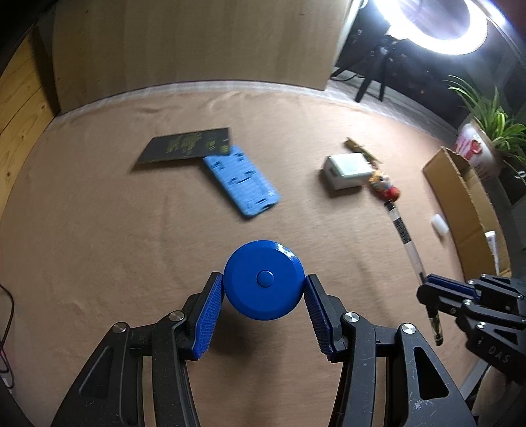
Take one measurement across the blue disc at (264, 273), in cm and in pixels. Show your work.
True span ≈ 4.8 cm
Opposite edges: (259, 319), (268, 240)
Span in the image = √((268 - 259)² + (319 - 240)²) = 80 px
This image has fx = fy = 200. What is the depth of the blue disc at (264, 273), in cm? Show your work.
Distance from the camera = focal length · true span / span in the image = 200 · 4.8 / 80 = 12.0 cm
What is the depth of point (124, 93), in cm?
24.2
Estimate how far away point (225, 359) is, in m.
0.116
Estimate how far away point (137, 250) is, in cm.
13.9
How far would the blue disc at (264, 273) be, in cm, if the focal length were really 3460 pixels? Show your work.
Distance from the camera = focal length · true span / span in the image = 3460 · 4.8 / 80 = 207.6 cm
